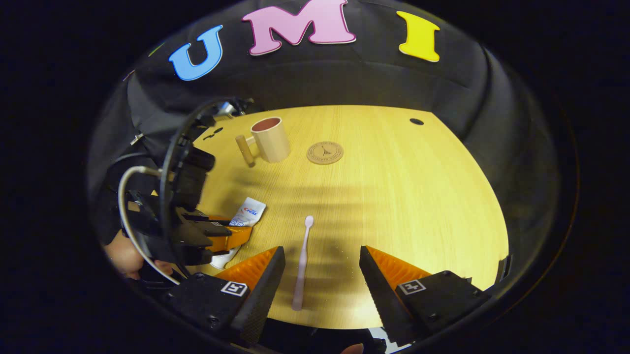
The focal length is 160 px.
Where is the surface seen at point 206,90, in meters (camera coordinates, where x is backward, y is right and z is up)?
(-0.477, -0.497, 0.474)

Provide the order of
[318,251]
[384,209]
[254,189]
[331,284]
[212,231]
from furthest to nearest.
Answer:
[254,189] → [384,209] → [318,251] → [331,284] → [212,231]

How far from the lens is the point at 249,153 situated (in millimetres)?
361

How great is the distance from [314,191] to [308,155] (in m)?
0.124

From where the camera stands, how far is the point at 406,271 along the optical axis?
0.081m

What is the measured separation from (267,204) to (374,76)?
614 mm

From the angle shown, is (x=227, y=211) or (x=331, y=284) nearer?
(x=331, y=284)

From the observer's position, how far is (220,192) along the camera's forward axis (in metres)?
0.352

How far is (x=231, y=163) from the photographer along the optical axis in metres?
0.412

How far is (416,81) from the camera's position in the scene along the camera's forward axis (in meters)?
0.403

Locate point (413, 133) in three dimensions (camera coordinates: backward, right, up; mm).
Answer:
(-403, 304, 168)

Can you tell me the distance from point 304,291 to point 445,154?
0.485m

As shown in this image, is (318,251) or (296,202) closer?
(318,251)

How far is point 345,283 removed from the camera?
0.182 meters

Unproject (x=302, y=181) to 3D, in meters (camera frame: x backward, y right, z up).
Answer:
(-0.334, -0.027, 0.001)

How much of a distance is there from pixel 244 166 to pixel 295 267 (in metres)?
0.312

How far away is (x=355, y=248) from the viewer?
21.9cm

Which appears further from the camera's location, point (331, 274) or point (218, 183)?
point (218, 183)

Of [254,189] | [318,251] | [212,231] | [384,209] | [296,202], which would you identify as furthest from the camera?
[254,189]

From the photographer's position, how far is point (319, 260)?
21.4 centimetres

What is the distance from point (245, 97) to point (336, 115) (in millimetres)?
428

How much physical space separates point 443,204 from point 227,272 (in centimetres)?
34.8

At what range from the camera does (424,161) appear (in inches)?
12.57
